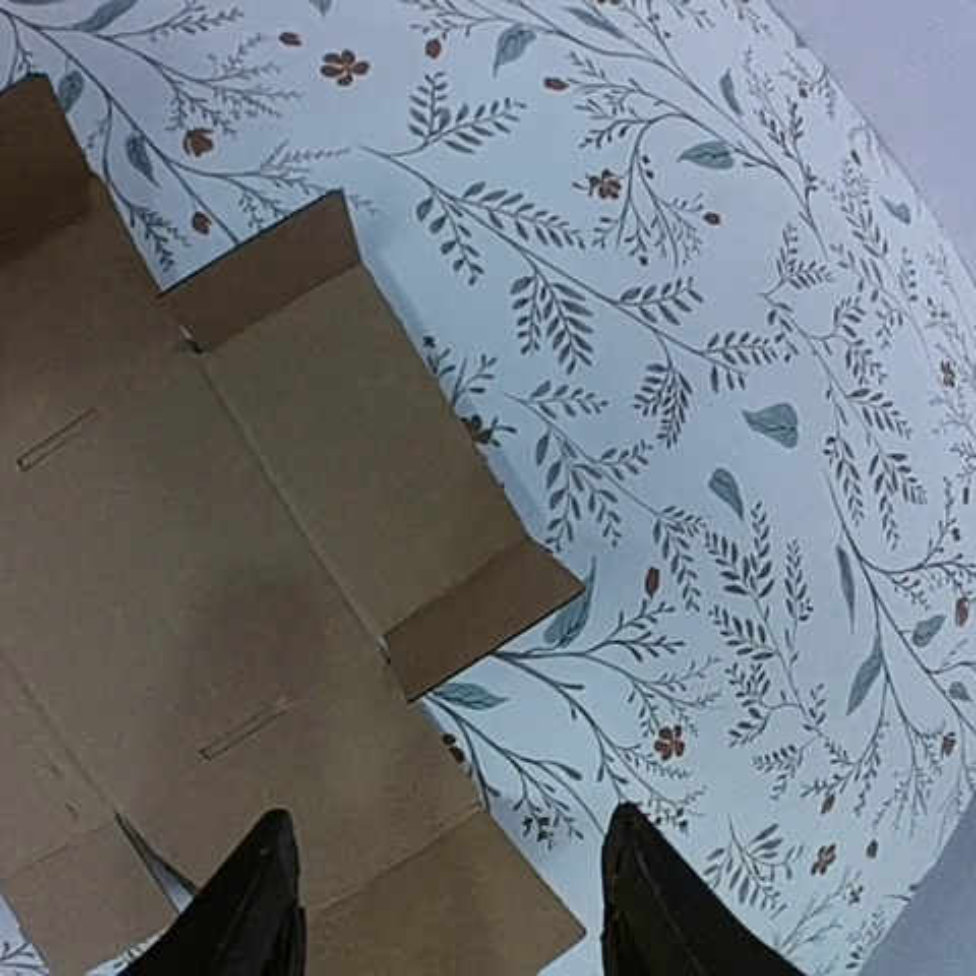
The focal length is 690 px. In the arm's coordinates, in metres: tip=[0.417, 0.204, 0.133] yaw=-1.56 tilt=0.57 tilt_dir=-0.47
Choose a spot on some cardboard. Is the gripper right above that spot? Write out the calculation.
Cardboard: pixel (179, 547)
Spot straight below the gripper: (340, 680)
Gap right in the image ≈ -0.048 m
Gap up in the image ≈ 0.043 m
Image right, in the arm's axes = (cos(yaw), sin(yaw)) = (cos(-1.56), sin(-1.56)) = (0.011, -1.000)
Image up, in the arm's axes = (-sin(yaw), cos(yaw)) = (1.000, 0.011)
Move = gap right · image right + gap up · image up = -0.048 · (0.011, -1.000) + 0.043 · (1.000, 0.011) = (0.042, 0.048) m
Target = tip + move = (0.417, 0.204) + (0.042, 0.048) = (0.459, 0.252) m
Distance to move = √(0.042² + 0.048²) = 0.064 m
Lined up (within 0.02 m)? 0.064 ≥ 0.02, so no
